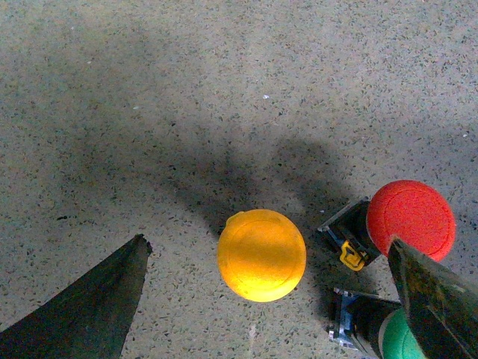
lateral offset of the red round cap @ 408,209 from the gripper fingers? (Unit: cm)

right 6.5 centimetres

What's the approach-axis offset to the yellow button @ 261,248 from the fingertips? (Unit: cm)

about 1.8 centimetres

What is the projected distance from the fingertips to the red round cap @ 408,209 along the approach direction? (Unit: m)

about 0.028 metres

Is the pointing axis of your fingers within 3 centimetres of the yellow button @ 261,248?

yes

